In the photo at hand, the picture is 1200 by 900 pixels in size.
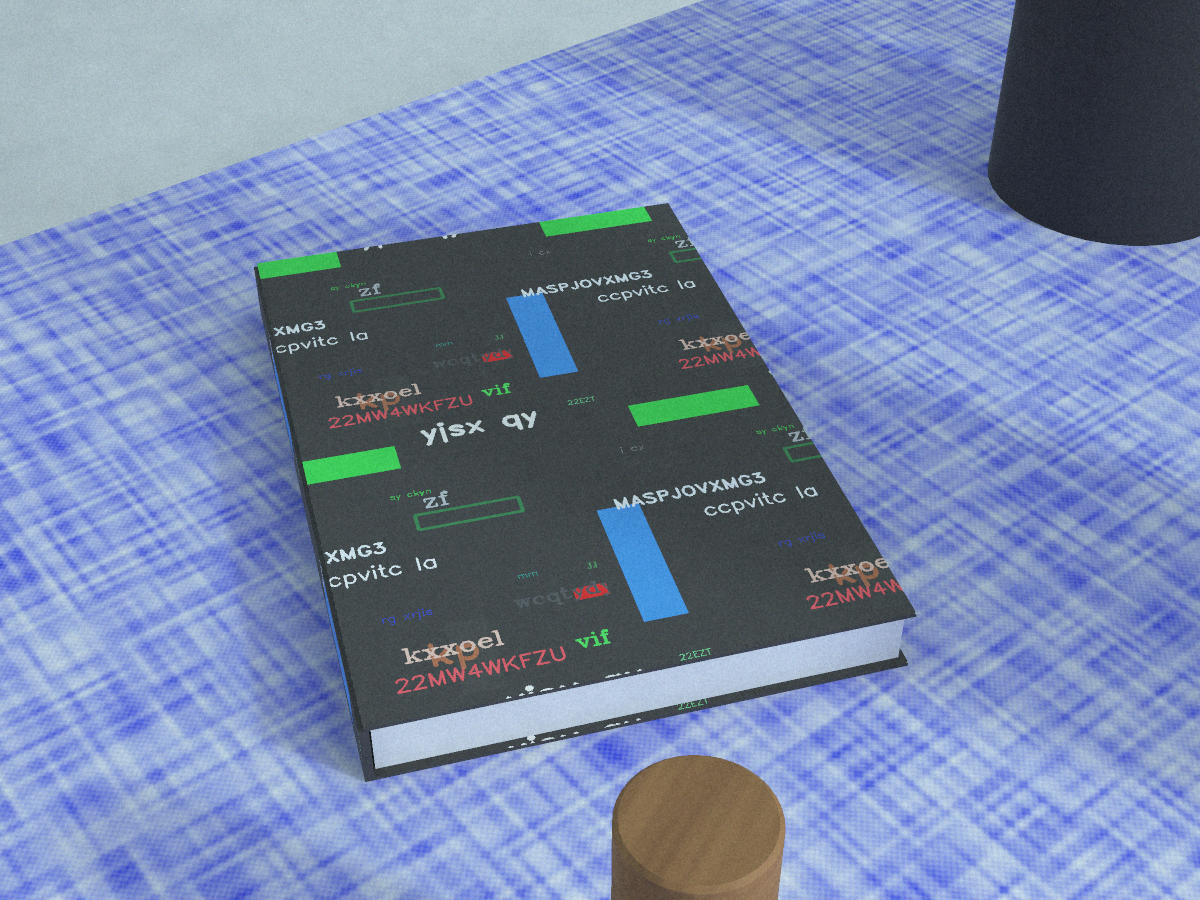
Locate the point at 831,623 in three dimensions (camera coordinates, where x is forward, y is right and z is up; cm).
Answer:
(35.0, 4.8, -3.6)

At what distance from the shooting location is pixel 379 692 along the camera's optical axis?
335 millimetres

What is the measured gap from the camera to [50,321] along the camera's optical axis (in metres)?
0.462

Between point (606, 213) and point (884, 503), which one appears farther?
point (606, 213)

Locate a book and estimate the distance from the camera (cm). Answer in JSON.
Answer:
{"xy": [558, 490], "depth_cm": 38.3}

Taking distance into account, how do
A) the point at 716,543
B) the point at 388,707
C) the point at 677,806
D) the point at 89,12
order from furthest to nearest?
the point at 89,12 > the point at 716,543 > the point at 388,707 > the point at 677,806

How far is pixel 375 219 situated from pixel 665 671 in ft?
0.696

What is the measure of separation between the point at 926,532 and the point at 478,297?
5.25 inches

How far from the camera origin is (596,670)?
339mm

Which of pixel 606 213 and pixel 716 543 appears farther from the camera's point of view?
pixel 606 213

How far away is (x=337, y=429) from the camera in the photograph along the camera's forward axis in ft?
1.311

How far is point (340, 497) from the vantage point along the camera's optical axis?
381 millimetres

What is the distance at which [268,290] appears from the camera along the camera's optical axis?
0.445 metres

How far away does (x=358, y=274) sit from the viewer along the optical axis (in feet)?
1.481

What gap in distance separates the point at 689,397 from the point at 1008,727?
113mm

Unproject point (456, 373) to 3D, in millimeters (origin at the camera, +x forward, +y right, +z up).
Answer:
(417, -36, 19)

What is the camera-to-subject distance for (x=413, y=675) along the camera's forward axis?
1.110 ft

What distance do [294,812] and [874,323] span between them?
217mm
